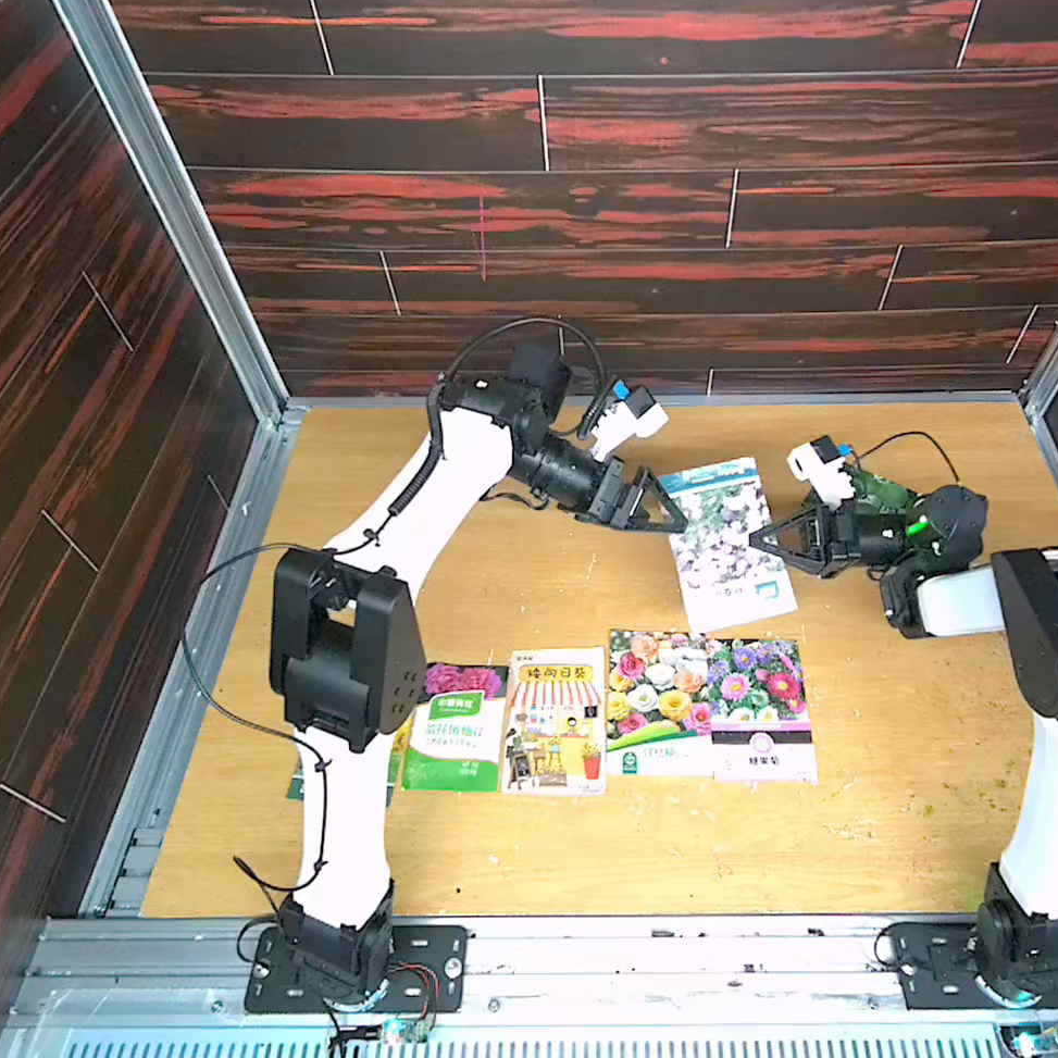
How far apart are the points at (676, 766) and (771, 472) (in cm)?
33.9
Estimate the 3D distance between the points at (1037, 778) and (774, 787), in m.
0.31
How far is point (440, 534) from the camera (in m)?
0.60
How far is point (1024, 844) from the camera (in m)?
0.64
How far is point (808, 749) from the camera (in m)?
0.89
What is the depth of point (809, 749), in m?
0.89
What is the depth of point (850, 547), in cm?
79.3
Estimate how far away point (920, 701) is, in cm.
92.6
